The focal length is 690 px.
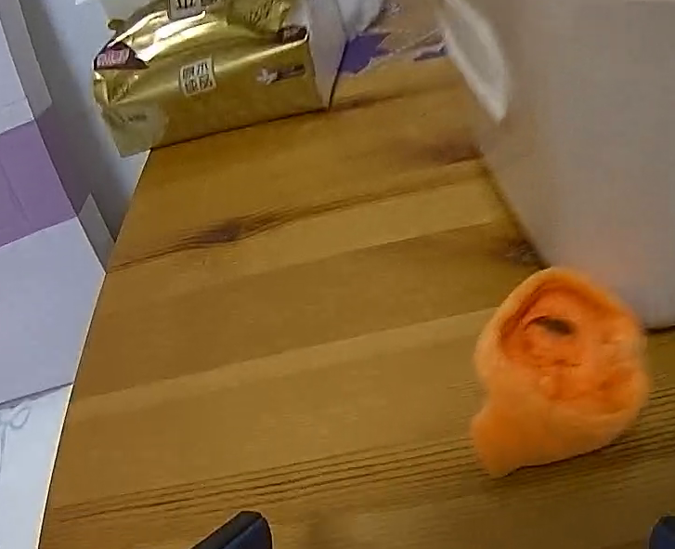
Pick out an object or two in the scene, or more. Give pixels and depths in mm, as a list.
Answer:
- wooden table (295, 273): 282 mm

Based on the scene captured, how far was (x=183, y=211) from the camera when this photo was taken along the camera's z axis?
34.7cm

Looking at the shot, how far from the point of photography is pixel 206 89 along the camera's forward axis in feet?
1.245

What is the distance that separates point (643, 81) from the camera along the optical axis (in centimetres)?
14.2

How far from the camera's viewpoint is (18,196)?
55.0cm

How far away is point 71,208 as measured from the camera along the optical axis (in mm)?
558

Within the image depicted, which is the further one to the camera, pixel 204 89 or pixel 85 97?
pixel 85 97

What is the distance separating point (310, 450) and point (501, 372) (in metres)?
0.069

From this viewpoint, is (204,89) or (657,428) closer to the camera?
(657,428)

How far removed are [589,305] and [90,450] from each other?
181 millimetres

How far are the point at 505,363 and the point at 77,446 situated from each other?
0.162 metres

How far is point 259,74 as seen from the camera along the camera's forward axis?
37.3 centimetres

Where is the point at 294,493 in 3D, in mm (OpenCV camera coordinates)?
(-14, 65, 202)

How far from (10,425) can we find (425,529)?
1.931 ft

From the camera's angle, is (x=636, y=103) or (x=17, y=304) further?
(x=17, y=304)

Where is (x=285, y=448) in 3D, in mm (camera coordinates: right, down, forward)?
(-17, 54, 216)

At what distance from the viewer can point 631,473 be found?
0.571 feet

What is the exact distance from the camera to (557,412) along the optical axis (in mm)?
169
